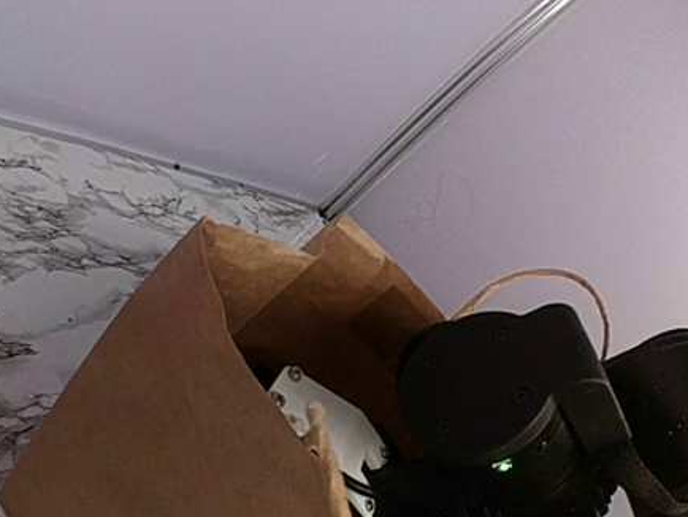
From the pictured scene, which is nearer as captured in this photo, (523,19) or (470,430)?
(470,430)

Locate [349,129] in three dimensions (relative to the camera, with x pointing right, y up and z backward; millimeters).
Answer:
(9, 223, -910)

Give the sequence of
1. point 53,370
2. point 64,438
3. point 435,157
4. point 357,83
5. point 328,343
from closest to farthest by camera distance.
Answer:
point 64,438
point 328,343
point 53,370
point 357,83
point 435,157

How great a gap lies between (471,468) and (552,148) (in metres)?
0.747

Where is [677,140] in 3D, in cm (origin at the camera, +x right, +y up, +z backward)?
(48.6, 18.2, -66.9)

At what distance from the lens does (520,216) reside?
820 mm

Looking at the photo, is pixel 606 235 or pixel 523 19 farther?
pixel 523 19

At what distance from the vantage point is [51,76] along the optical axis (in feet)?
1.930

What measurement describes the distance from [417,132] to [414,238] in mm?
194

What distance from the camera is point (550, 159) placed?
79.8cm

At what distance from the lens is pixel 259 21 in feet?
2.188

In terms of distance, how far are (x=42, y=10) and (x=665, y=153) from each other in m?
0.845

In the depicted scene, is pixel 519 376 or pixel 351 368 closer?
pixel 519 376

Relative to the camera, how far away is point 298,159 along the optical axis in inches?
36.08

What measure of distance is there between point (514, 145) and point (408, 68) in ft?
0.706

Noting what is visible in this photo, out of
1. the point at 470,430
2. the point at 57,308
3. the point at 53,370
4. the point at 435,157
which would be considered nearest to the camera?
the point at 470,430

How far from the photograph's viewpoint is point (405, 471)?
23.6cm

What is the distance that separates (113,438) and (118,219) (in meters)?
0.437

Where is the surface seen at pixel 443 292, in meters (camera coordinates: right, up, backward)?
(0.166, -0.057, -0.887)

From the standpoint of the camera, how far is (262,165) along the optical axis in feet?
2.930

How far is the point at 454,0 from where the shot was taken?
763 millimetres

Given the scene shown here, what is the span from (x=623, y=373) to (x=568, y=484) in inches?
2.60

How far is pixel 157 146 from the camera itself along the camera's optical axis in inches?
29.92
